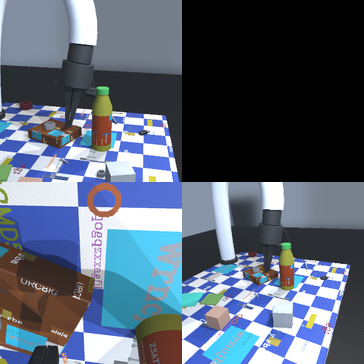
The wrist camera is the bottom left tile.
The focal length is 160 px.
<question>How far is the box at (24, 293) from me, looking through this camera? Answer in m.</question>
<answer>about 0.10 m</answer>
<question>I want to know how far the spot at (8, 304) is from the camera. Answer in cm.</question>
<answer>about 11 cm</answer>
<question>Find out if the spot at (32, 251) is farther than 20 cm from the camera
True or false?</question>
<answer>false</answer>
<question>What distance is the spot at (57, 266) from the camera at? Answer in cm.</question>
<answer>about 11 cm</answer>
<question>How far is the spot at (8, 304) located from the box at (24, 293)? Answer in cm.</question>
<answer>about 2 cm</answer>
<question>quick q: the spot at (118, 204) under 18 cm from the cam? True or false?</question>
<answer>true</answer>
